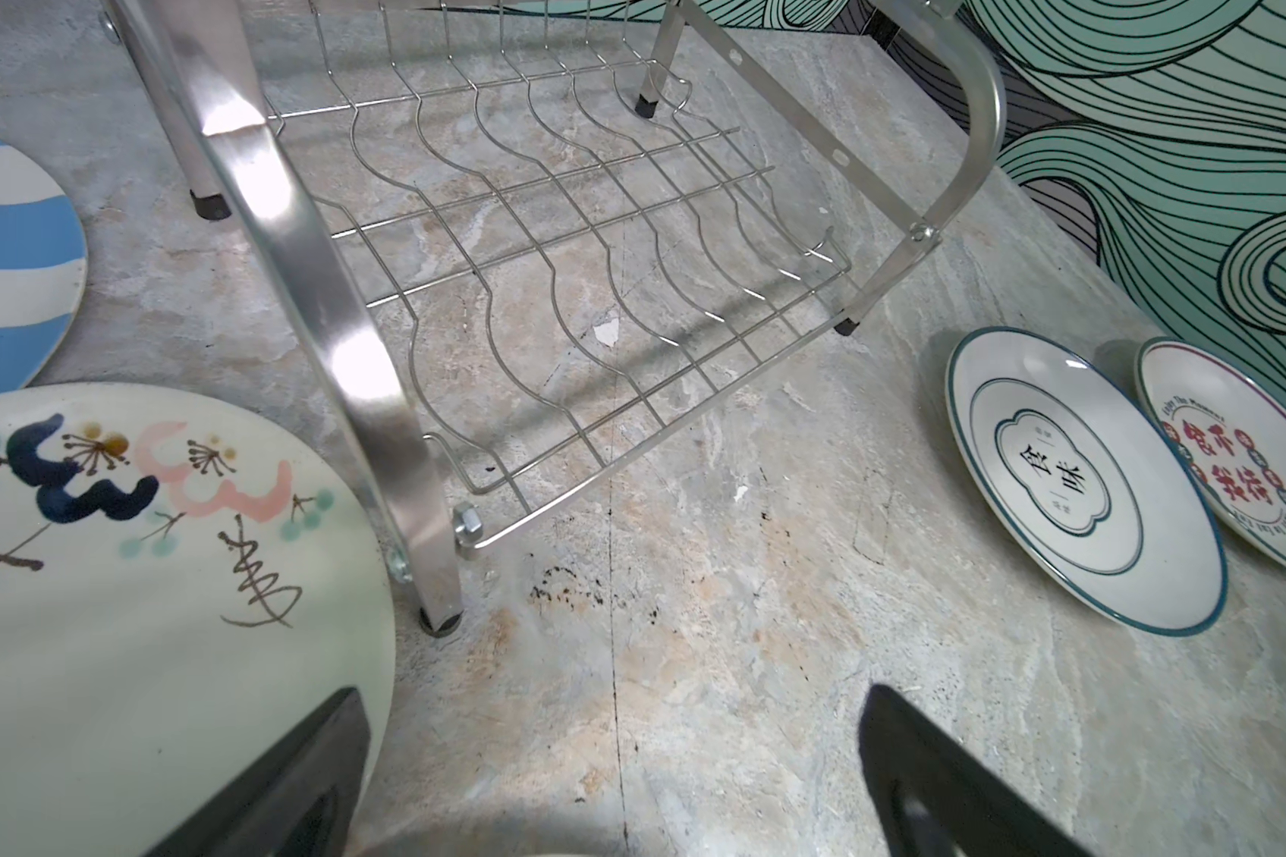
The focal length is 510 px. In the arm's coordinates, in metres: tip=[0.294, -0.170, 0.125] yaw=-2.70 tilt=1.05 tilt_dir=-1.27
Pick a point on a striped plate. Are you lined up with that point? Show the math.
Striped plate: pixel (9, 328)
Spot straight below the gripper: (529, 736)
Offset right in the picture ≈ -0.218 m
Offset up in the picture ≈ 0.129 m
Picture right, in the arm's axes = (cos(yaw), sin(yaw)) = (cos(-2.70), sin(-2.70)) = (-0.904, -0.427)
Picture up, in the arm's axes = (-sin(yaw), cos(yaw)) = (0.427, -0.904)
Move = offset right × picture right + offset up × picture up = -0.218 × (-0.904, -0.427) + 0.129 × (0.427, -0.904) = (0.252, -0.024) m
New position = tip + move = (0.294, -0.170) + (0.252, -0.024) = (0.546, -0.194) m
Length of the move = √(0.252² + (-0.024)²) = 0.253 m
Lined up (within 0.02 m)? 0.253 ≥ 0.02, so no
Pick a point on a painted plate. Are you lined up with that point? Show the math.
Painted plate: pixel (1081, 479)
Spot straight below the gripper: (529, 736)
Offset right in the picture ≈ 0.373 m
Offset up in the picture ≈ 0.146 m
Picture right, in the arm's axes = (cos(yaw), sin(yaw)) = (cos(-2.70), sin(-2.70)) = (-0.904, -0.427)
Picture up, in the arm's axes = (-sin(yaw), cos(yaw)) = (0.427, -0.904)
Move = offset right × picture right + offset up × picture up = 0.373 × (-0.904, -0.427) + 0.146 × (0.427, -0.904) = (-0.275, -0.291) m
New position = tip + move = (0.294, -0.170) + (-0.275, -0.291) = (0.019, -0.461) m
Length of the move = √((-0.275)² + (-0.291)²) = 0.400 m
Lined up (within 0.02 m)? 0.400 ≥ 0.02, so no
